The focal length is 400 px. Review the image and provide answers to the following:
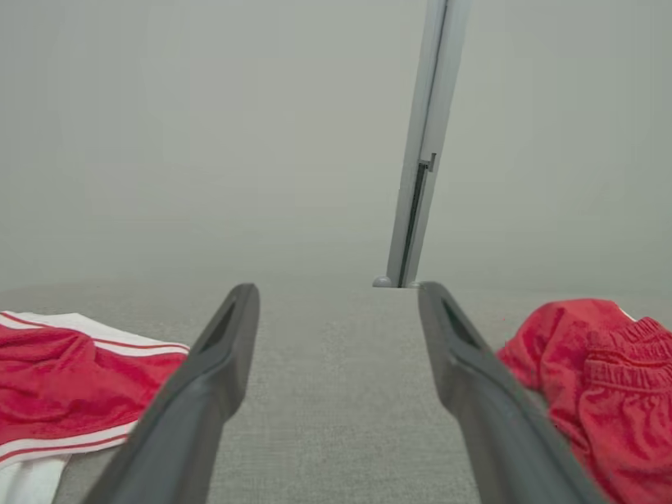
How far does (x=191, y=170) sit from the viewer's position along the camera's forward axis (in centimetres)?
72.3

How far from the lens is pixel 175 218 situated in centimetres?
75.2

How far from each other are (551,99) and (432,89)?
218 millimetres

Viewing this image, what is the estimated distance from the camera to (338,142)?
0.73m

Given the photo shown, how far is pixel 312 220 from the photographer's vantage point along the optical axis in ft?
2.55

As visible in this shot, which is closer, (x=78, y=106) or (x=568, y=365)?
(x=568, y=365)

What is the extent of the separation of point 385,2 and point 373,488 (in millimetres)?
691

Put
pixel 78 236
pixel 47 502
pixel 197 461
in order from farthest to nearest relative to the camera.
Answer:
pixel 78 236 > pixel 47 502 > pixel 197 461

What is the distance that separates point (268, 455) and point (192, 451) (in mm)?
207

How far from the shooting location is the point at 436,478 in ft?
0.79

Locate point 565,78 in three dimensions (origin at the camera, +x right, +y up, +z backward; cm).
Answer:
(40.6, 30.8, -69.8)

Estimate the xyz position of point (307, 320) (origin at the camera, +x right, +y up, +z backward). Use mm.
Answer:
(-28, -69, -404)

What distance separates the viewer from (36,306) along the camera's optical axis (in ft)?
1.35

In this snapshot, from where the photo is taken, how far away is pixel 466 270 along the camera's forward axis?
82.8 centimetres

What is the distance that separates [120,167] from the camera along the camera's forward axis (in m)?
0.71

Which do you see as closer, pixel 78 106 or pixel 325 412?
pixel 325 412

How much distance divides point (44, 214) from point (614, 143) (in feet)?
3.48

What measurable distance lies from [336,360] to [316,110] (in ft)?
1.63

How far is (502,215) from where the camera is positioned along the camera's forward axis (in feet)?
2.58

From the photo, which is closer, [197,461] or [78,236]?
[197,461]

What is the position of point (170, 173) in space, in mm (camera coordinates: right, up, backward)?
(-292, 139, -721)

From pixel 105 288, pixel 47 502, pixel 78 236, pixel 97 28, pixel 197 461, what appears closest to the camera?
pixel 197 461

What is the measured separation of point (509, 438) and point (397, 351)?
30.7 centimetres
